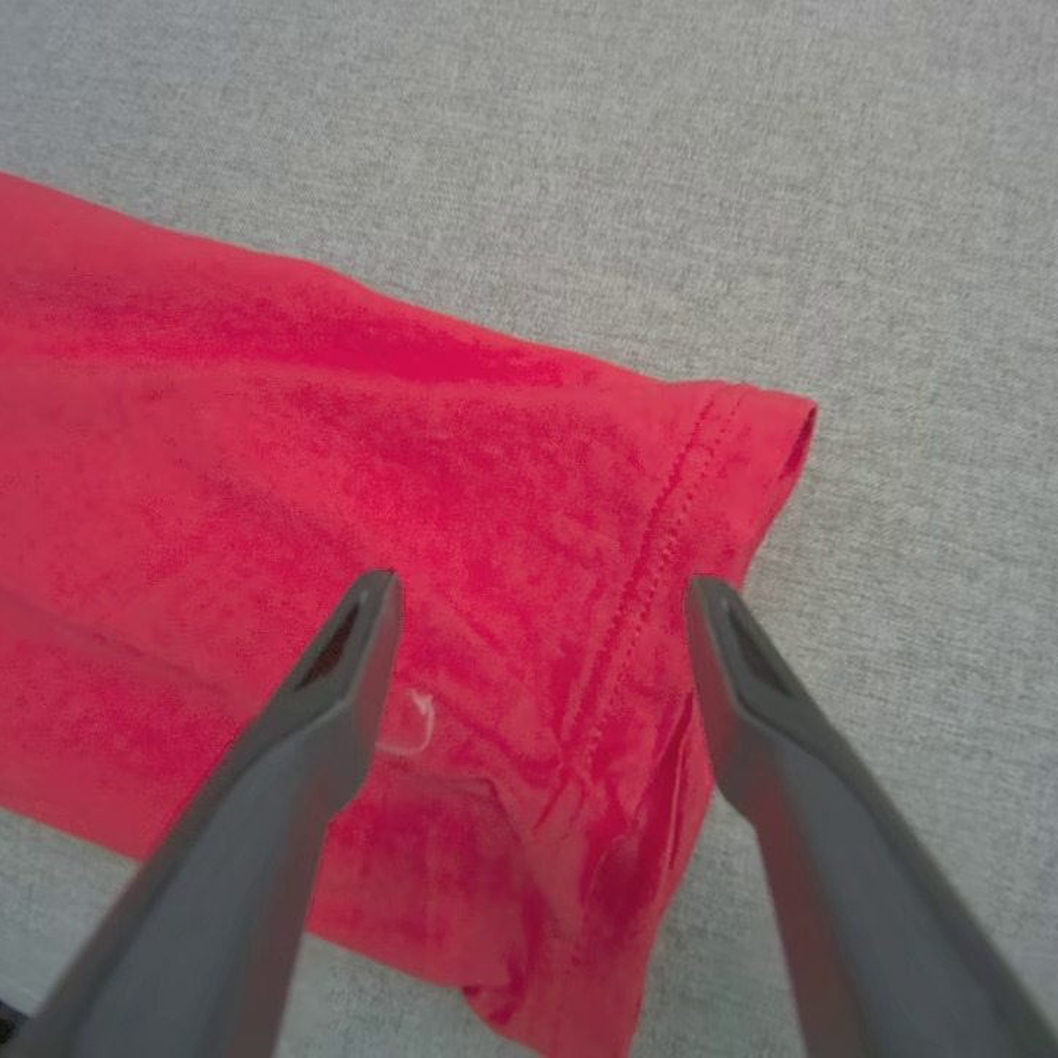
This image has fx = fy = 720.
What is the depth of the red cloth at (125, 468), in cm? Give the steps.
True size ≈ 14.1 cm
Endpoints: (21, 813), (195, 238)
Size in the image = √((195 - 21)² + (813 - 238)²) = 601 px
Depth = focal length × true size / size in the image = 720 × 14.1 / 601 = 16.9 cm
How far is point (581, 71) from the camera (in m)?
0.193
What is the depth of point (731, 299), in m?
0.170
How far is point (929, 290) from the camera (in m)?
0.166
